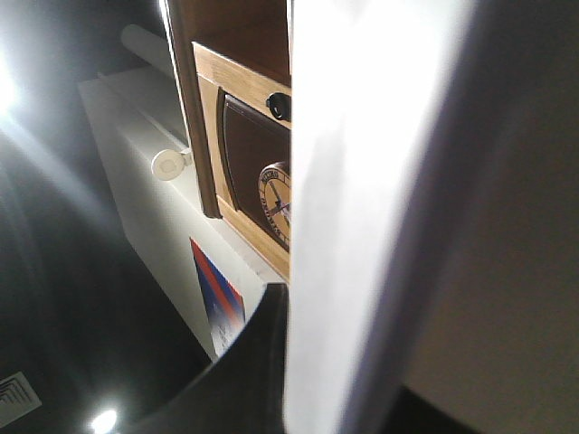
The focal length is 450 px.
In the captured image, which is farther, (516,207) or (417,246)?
(516,207)

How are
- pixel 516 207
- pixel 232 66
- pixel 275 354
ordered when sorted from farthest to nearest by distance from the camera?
pixel 232 66 > pixel 516 207 > pixel 275 354

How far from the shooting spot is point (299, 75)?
0.245 feet

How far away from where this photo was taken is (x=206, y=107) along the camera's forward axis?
0.99 metres

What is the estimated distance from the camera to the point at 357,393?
6.9 cm

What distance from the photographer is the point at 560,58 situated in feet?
0.35

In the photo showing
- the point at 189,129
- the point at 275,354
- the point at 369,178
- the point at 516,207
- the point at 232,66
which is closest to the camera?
the point at 369,178

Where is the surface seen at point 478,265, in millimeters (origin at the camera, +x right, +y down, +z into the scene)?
(109, 37, 261)

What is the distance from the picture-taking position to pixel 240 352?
0.269 ft

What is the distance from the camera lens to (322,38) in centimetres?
6.8

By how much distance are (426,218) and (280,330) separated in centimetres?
4.3

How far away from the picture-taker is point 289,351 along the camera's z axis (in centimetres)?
8.7

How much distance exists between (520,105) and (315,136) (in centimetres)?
3.2

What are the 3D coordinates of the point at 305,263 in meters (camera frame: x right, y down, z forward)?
(0.003, 0.011, 0.080)

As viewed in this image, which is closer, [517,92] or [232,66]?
[517,92]

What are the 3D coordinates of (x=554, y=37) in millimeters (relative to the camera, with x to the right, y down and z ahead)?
(45, -28, 78)

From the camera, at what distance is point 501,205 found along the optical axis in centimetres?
22.7

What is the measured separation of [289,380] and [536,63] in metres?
0.07

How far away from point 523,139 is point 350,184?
0.17 m

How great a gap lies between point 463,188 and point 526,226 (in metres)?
0.20

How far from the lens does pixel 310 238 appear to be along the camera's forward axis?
0.08 m

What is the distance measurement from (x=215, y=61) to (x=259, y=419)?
0.92 m

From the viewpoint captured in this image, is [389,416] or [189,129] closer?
[389,416]
